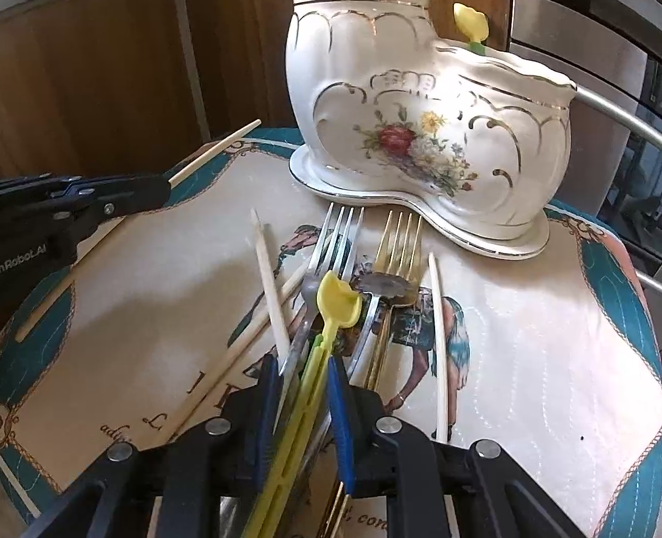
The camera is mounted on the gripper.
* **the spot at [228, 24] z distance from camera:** 14.3 inches
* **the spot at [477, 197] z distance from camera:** 5.8 inches
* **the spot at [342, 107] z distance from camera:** 6.0 inches
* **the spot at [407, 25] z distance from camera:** 4.8 inches
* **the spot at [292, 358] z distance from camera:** 5.2 inches
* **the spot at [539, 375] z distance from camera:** 5.0 inches
